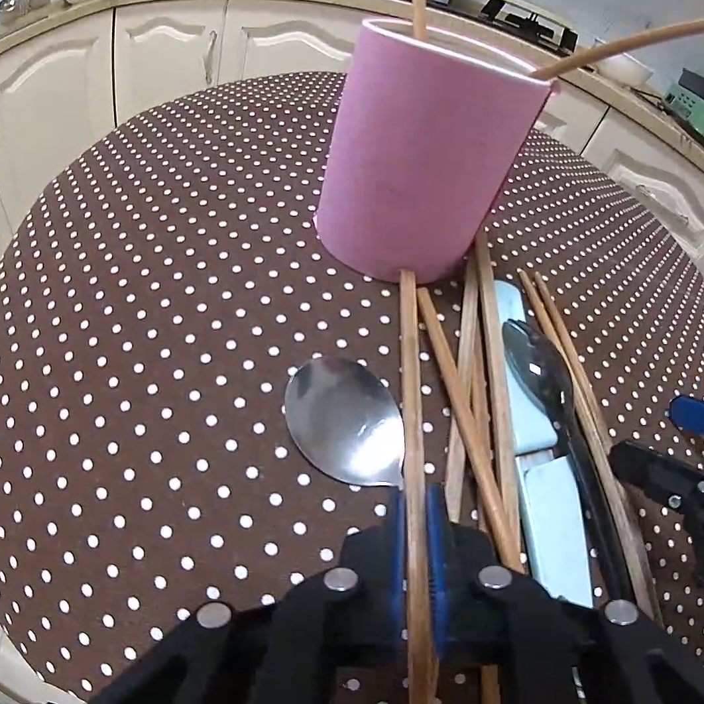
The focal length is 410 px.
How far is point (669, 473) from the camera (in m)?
0.13
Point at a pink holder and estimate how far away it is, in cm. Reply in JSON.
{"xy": [408, 152], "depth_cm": 12.8}
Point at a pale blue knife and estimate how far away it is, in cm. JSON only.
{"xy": [547, 523], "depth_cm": 14.1}
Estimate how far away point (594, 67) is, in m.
0.62
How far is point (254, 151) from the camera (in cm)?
21.7
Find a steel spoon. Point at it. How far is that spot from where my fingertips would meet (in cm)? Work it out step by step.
Where the fingertips would meet: pixel (409, 503), depth ≈ 13.1 cm
Steel spoon: pixel (342, 423), depth ≈ 14.1 cm
Ahead = object depth - fingertip depth = 14.1 - 13.1 = 1.0 cm
Right of the fingertips ≈ -2.4 cm
Down from the fingertips ≈ -2.5 cm
Distance = sqrt(ahead^2 + right^2 + down^2) = sqrt(1.0^2 + (-2.4)^2 + (-2.5)^2) = 3.6 cm
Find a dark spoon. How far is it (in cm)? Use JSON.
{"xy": [547, 377], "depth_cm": 16.9}
